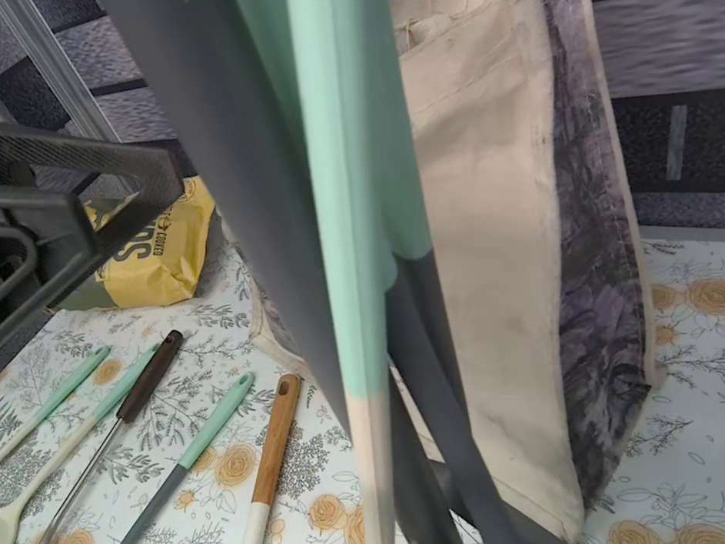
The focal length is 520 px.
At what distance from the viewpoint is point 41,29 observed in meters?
0.726

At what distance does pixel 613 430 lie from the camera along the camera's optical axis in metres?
0.387

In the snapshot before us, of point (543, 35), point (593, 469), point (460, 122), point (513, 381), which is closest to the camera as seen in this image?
point (543, 35)

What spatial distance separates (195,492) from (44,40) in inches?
26.07

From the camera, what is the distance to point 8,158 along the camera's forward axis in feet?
0.559

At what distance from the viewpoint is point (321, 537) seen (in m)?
0.404

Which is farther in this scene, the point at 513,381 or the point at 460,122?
the point at 513,381

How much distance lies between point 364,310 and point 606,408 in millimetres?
339

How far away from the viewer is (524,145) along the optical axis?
0.251 m

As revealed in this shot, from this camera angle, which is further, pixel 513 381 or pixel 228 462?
pixel 228 462

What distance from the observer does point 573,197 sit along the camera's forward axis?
0.348 m

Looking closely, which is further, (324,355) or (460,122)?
(460,122)

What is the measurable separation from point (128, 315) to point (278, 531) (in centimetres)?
41.2

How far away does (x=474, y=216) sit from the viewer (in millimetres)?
282

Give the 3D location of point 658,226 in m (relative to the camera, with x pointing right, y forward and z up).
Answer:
(0.293, 0.555, 0.041)

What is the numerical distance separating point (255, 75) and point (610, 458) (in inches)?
15.06

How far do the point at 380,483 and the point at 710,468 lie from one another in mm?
336

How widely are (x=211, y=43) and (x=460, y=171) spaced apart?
20.3 cm

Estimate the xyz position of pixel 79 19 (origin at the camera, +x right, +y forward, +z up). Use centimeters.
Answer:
(-39.8, 69.5, 32.9)

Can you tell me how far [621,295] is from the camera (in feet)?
1.244

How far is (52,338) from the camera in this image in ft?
2.350

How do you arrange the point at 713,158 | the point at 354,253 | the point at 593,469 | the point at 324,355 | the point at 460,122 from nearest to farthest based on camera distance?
the point at 354,253
the point at 324,355
the point at 460,122
the point at 593,469
the point at 713,158

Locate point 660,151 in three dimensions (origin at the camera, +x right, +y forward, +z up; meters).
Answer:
(0.268, 0.508, 0.102)
